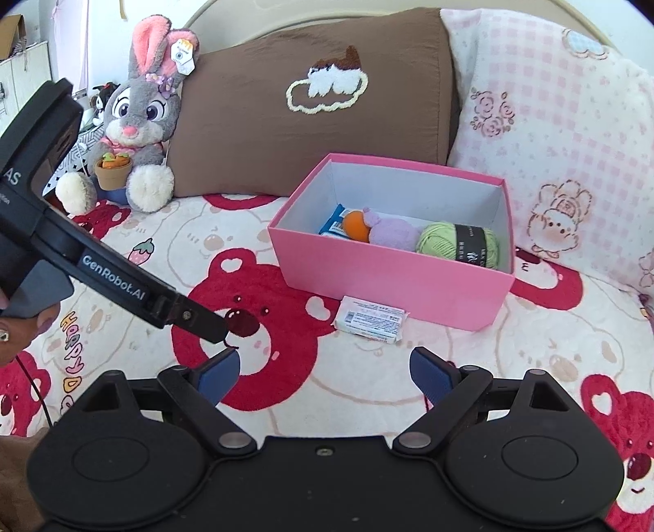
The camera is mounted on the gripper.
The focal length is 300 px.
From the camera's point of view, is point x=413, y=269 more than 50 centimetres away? No.
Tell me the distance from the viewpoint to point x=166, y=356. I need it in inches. 14.2 inches.
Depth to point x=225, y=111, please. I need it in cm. 53.3 centimetres.
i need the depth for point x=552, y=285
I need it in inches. 14.7 inches.
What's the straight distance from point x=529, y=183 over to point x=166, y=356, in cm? 57.5 centimetres.
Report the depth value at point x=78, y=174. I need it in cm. 50.1 centimetres.
